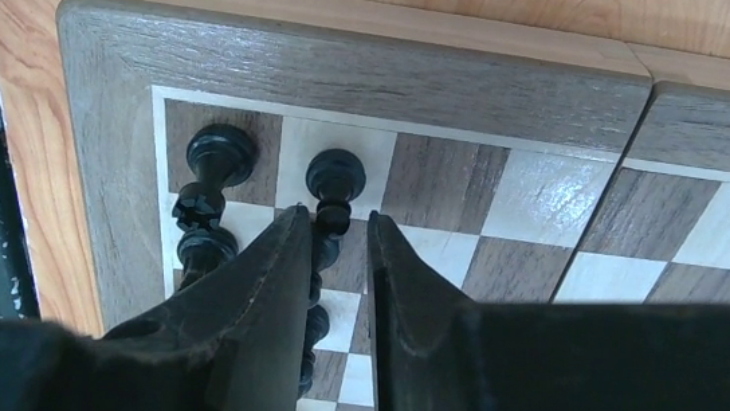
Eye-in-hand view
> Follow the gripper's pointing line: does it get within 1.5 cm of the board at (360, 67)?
No.
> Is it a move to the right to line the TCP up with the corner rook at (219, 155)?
No.
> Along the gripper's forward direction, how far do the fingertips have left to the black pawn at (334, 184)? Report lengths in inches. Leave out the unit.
0.3
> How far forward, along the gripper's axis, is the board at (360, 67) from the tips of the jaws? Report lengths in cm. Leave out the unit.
2.2
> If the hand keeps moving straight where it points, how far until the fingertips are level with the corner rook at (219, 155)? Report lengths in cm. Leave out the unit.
1.0
